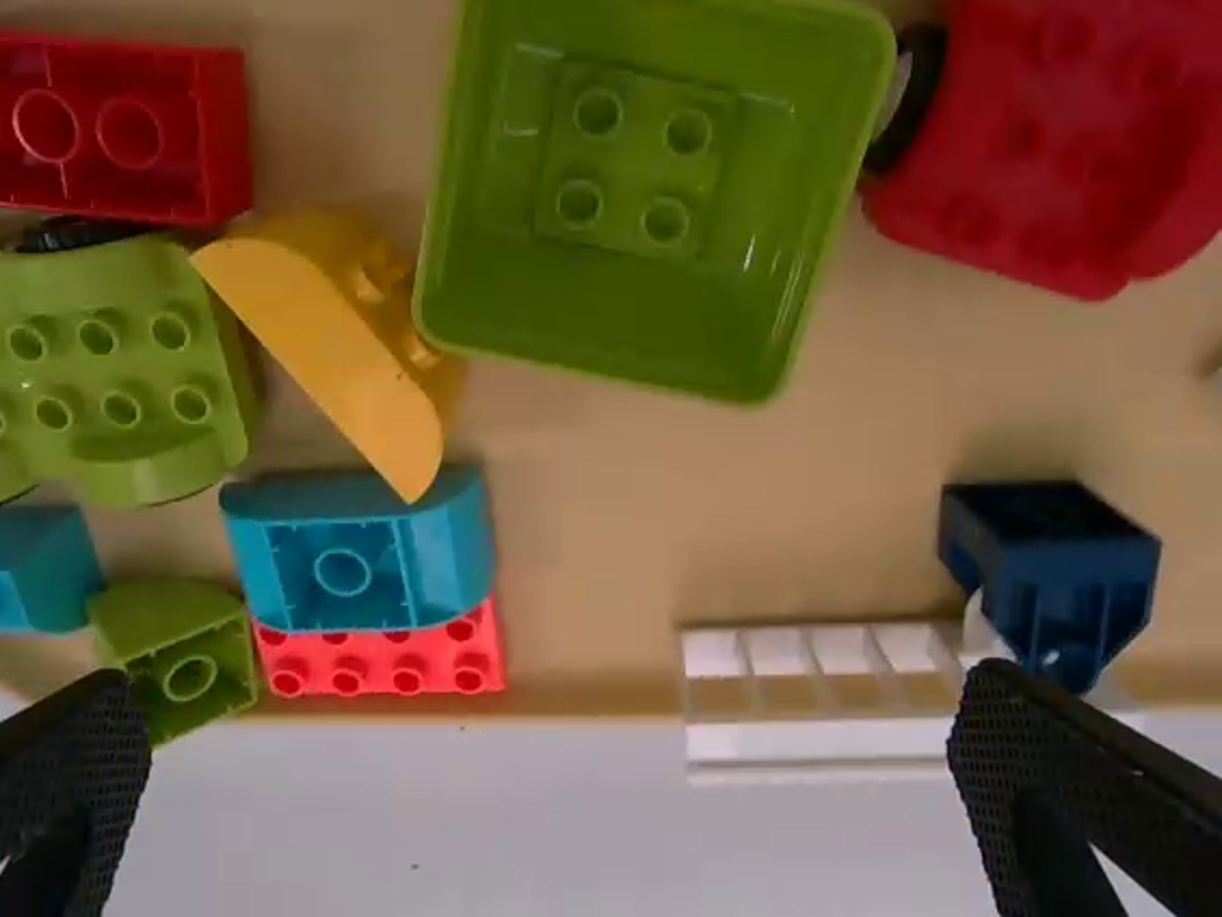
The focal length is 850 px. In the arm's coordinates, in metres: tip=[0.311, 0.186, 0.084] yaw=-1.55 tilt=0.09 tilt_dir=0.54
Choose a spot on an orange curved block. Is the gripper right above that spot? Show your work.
Orange curved block: pixel (347, 342)
Going straight down, the gripper lands at: (571, 381)
Gap right in the picture ~ -0.043 m
Gap up in the picture ~ 0.018 m
Picture right, in the arm's axes = (cos(yaw), sin(yaw)) = (cos(-1.55), sin(-1.55)) = (0.021, -1.000)
Picture up, in the arm's axes = (-sin(yaw), cos(yaw)) = (1.000, 0.021)
Move = gap right * picture right + gap up * picture up = -0.043 * (0.021, -1.000) + 0.018 * (1.000, 0.021) = (0.017, 0.043) m
Goal = tip + move = (0.311, 0.186) + (0.017, 0.043) = (0.328, 0.229) m
Distance to move = sqrt(0.017**2 + 0.043**2) = 0.046 m
Lined up (within 0.02 m)? 0.046 >= 0.02, so no
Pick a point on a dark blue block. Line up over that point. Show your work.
Dark blue block: pixel (1050, 572)
Going straight down, the gripper lands at: (571, 381)
Gap right in the picture ~ 0.098 m
Gap up in the picture ~ -0.028 m
Picture right, in the arm's axes = (cos(yaw), sin(yaw)) = (cos(-1.55), sin(-1.55)) = (0.021, -1.000)
Picture up, in the arm's axes = (-sin(yaw), cos(yaw)) = (1.000, 0.021)
Move = gap right * picture right + gap up * picture up = 0.098 * (0.021, -1.000) + (-0.028) * (1.000, 0.021) = (-0.026, -0.099) m
Goal = tip + move = (0.311, 0.186) + (-0.026, -0.099) = (0.285, 0.087) m
Distance to move = sqrt((-0.026)**2 + (-0.099)**2) = 0.102 m
Lined up before the move (within 0.02 m)? 0.102 >= 0.02, so no
